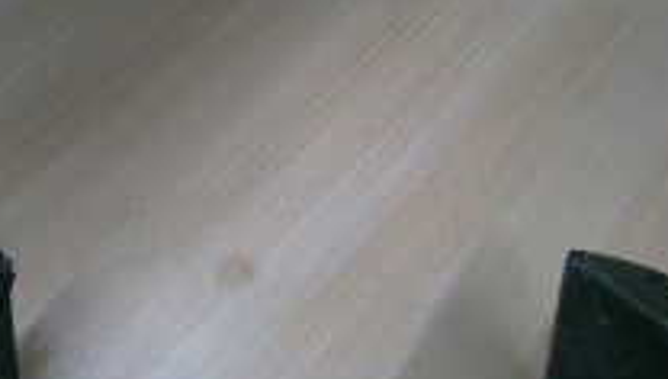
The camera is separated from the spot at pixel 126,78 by 13 cm.
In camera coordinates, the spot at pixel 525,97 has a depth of 14 cm.
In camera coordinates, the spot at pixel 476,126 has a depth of 13 cm.
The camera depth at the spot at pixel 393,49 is 14 cm.
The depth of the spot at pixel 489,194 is 13 cm.
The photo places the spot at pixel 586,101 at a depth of 14 cm.
